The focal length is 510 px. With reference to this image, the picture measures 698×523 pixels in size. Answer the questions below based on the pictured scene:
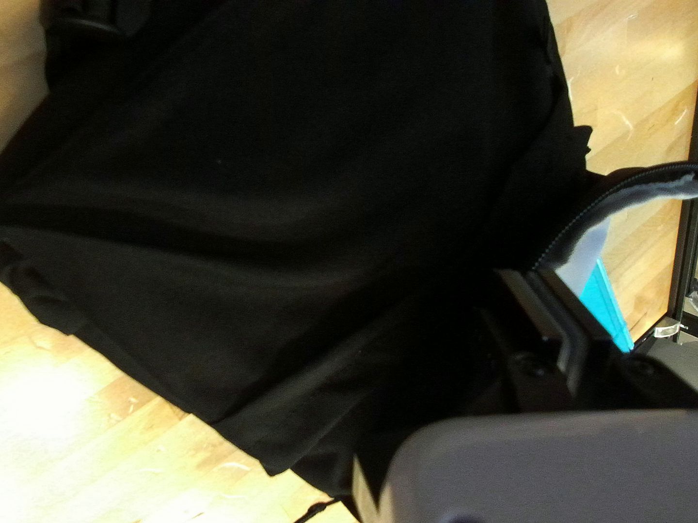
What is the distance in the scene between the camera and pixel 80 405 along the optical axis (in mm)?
286

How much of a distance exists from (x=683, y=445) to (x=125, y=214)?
0.518ft

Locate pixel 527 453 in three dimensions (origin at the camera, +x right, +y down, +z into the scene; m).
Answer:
(0.026, 0.028, 0.076)

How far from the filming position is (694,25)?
1.857 ft

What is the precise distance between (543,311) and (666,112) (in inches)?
23.15

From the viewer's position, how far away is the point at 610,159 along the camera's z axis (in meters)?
0.564

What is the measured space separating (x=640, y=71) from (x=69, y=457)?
605mm

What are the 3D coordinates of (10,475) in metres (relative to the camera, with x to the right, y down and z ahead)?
(-0.192, 0.121, 0.274)

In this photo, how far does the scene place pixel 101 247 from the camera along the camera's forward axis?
163 mm

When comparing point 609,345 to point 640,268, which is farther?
point 640,268

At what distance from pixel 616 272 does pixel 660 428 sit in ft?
2.062

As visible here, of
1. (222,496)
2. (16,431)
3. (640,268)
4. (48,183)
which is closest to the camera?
(48,183)

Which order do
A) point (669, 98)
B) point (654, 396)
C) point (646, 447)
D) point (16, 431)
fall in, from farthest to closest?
point (669, 98) → point (16, 431) → point (654, 396) → point (646, 447)

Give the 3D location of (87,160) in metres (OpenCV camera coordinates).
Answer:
(-0.086, -0.033, 0.163)

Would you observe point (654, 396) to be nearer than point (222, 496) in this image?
Yes

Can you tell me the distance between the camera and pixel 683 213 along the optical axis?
0.697 meters

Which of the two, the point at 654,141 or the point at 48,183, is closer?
the point at 48,183

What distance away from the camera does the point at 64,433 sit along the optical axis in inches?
11.26

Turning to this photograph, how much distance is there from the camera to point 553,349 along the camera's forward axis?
0.122 meters

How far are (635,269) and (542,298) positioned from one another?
0.616m

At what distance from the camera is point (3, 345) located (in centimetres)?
25.0

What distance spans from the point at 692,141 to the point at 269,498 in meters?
0.643

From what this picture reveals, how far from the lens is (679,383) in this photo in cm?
11.4
